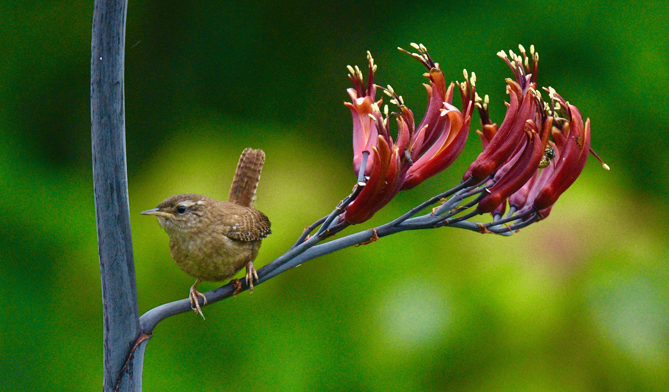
The estimated width of the dark red flower tube at (566, 160) is 1.0 centimeters.
Physically, the dark red flower tube at (566, 160) is about 4.1 centimeters in length.
In camera coordinates, the wren at (217, 230) has a depth of 40.7 centimeters.
For the wren at (217, 230), the width is 4.9 centimeters.
From the viewpoint of this photo, the branching flower stem at (330, 246) is 35.0 centimeters away.
